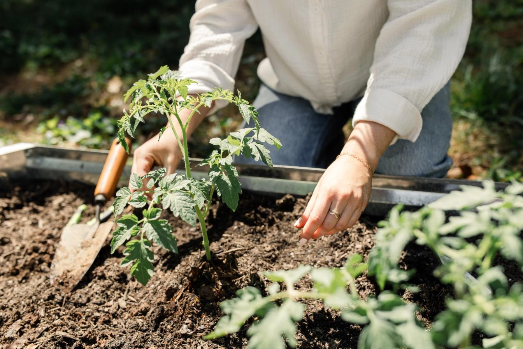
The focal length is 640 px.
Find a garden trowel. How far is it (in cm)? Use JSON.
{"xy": [88, 233], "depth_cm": 109.7}
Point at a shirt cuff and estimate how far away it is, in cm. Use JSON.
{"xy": [390, 113], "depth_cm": 97.5}
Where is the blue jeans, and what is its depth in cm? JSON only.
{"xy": [329, 135], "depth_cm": 128.7}
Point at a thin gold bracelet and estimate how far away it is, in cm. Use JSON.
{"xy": [360, 161], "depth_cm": 93.3}
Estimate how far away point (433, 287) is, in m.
0.925
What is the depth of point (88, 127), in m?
1.598
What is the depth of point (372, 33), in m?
1.137
